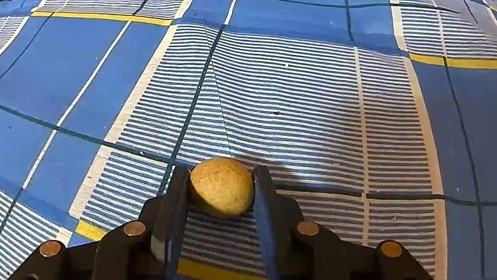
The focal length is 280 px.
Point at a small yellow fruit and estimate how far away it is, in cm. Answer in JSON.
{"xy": [222, 186], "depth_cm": 10.1}
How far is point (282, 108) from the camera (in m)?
0.148
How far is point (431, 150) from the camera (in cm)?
12.0
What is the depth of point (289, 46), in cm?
18.0
